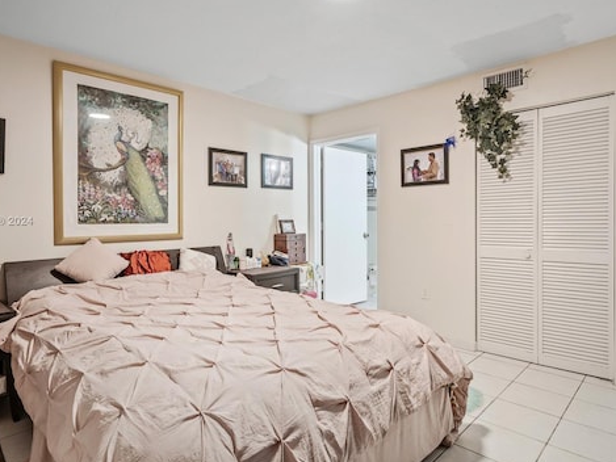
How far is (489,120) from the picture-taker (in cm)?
366

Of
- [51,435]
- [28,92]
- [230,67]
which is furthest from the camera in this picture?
[230,67]

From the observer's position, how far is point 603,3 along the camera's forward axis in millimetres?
2660

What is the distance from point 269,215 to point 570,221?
9.38 feet

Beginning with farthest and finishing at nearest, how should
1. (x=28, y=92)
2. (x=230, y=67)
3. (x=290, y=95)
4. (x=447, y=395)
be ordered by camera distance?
(x=290, y=95) → (x=230, y=67) → (x=28, y=92) → (x=447, y=395)

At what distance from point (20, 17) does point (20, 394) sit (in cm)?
233

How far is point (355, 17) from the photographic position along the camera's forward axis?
107 inches

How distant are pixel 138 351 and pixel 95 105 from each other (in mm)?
2460

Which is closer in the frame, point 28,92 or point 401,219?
point 28,92

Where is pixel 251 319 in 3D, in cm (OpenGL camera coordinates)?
(-30, -47, -218)

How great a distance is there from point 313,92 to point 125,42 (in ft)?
6.23

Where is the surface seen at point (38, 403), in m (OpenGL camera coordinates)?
(-1.19, -0.76, -1.76)

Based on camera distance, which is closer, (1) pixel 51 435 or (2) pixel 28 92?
(1) pixel 51 435

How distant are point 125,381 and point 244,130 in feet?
11.2

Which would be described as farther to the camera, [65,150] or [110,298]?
[65,150]

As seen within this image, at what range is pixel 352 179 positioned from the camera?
5.76m

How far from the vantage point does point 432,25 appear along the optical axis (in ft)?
9.38

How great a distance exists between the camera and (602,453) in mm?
2350

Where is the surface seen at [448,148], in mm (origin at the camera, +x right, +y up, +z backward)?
(1346, 795, -4032)

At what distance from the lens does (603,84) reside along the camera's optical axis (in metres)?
3.22

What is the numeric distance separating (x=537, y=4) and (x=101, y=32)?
291 cm

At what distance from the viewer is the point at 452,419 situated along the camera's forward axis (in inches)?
93.1

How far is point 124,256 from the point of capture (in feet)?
11.0
